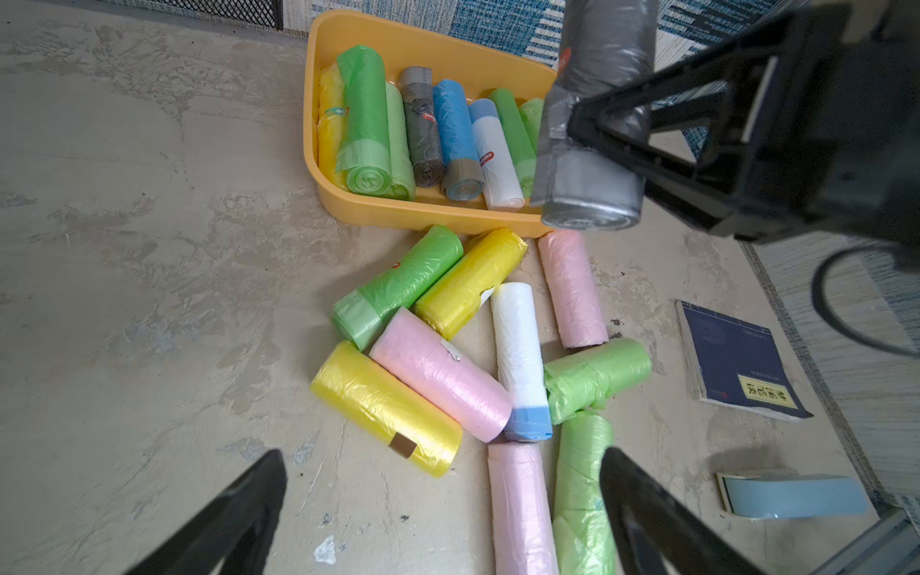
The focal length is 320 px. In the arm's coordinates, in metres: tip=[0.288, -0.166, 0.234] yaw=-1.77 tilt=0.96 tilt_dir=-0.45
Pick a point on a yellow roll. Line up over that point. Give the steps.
Yellow roll: at (352, 384)
Spot straight below the gripper: (364, 449)
Gap right in the image ≈ -0.019 m
Gap up in the image ≈ 0.043 m
Image right, in the arm's axes = (cos(yaw), sin(yaw)) = (cos(-1.77), sin(-1.77)) = (-0.198, -0.980)
Image up, in the arm's axes = (-sin(yaw), cos(yaw)) = (0.980, -0.198)
Move = gap right × image right + gap up × image up = -0.019 × (-0.198, -0.980) + 0.043 × (0.980, -0.198) = (0.046, 0.010) m
Goal = tip + move = (0.288, -0.166) + (0.046, 0.010) = (0.334, -0.156) m
Length of the move = √(0.046² + 0.010²) = 0.047 m
Lined up already (within 0.02 m)? 0.047 ≥ 0.02, so no
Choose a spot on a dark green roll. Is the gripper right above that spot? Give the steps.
Dark green roll: at (362, 312)
Spot straight below the gripper: (364, 449)
Gap right in the image ≈ -0.016 m
Gap up in the image ≈ 0.102 m
Image right, in the arm's axes = (cos(yaw), sin(yaw)) = (cos(-1.77), sin(-1.77)) = (-0.198, -0.980)
Image up, in the arm's axes = (-sin(yaw), cos(yaw)) = (0.980, -0.198)
Move = gap right × image right + gap up × image up = -0.016 × (-0.198, -0.980) + 0.102 × (0.980, -0.198) = (0.103, -0.005) m
Goal = tip + move = (0.288, -0.166) + (0.103, -0.005) = (0.391, -0.171) m
Length of the move = √(0.103² + (-0.005)²) = 0.103 m
Lined up (within 0.02 m)? 0.103 ≥ 0.02, so no
